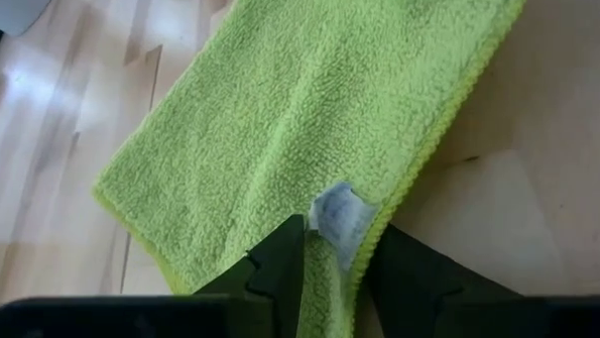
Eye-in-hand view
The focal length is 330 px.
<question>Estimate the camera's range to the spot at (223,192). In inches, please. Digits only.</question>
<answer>5.4</answer>
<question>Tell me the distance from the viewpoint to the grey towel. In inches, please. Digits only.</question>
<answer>Not in frame.</answer>
